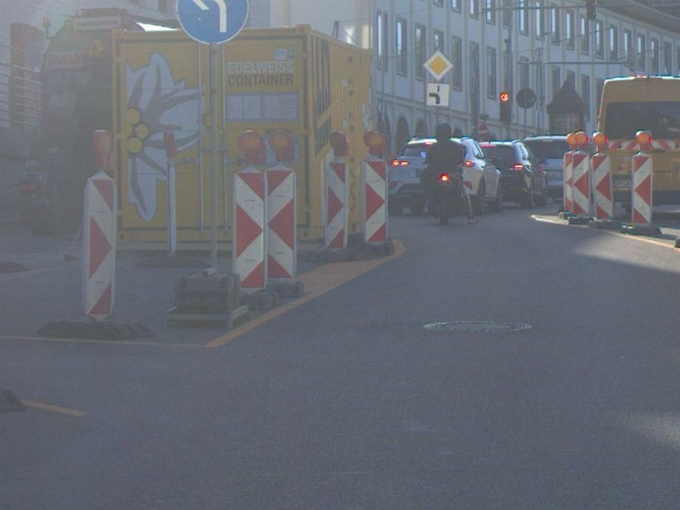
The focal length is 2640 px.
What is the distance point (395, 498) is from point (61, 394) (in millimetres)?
4670

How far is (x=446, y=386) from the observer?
16.1 metres

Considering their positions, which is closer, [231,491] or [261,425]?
[231,491]

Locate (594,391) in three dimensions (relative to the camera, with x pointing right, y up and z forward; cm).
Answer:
(154, -82, 1591)

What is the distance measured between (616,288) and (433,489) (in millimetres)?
14807

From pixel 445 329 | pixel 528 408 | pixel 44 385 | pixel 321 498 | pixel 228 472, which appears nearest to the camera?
pixel 321 498

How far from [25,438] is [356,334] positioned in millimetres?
7007

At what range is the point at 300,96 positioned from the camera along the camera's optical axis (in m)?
32.0

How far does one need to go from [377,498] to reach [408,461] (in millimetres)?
1214

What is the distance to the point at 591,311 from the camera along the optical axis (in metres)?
22.7

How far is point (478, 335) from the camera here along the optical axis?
791 inches

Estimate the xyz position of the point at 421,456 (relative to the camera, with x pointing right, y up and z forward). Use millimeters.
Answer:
(386, -945, 12465)

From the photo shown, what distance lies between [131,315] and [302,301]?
308 cm

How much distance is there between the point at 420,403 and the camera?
49.4 ft

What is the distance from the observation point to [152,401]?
15.1 metres

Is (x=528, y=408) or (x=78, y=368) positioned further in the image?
(x=78, y=368)

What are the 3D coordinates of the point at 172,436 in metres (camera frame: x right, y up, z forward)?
(-0.84, -0.90, 13.28)

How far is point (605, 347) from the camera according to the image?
18881mm

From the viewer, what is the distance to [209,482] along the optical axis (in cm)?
1151

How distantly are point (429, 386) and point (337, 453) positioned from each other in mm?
3467

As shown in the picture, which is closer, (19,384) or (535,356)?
(19,384)

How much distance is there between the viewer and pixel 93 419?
14160 mm

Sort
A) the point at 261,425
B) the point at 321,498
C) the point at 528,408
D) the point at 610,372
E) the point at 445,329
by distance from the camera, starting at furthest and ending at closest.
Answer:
the point at 445,329, the point at 610,372, the point at 528,408, the point at 261,425, the point at 321,498
